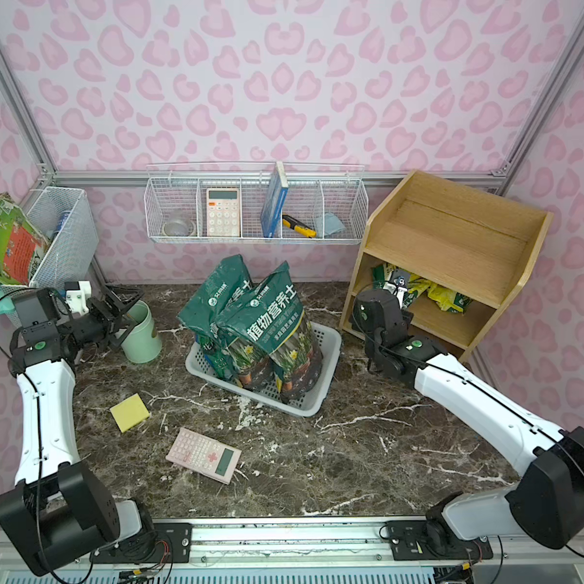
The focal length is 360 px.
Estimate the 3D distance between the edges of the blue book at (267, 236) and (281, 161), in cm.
18.5
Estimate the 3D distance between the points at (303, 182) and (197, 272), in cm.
48.0
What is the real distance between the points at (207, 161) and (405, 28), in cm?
51.8
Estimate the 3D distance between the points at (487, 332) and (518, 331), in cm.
25.8
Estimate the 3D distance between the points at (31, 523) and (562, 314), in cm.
106.0
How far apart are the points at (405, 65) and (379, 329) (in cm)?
60.8
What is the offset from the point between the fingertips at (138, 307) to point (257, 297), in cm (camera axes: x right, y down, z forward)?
25.1, -2.5, 7.4
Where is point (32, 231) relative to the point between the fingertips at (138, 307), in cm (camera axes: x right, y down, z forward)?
-25.3, -17.1, 5.1
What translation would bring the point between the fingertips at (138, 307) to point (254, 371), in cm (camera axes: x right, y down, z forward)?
24.3, 15.4, 11.9
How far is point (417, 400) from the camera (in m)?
0.952
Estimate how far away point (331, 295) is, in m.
1.195
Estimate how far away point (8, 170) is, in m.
0.825
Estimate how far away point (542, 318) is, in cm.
89.4
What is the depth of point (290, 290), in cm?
88.5
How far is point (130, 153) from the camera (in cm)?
93.7
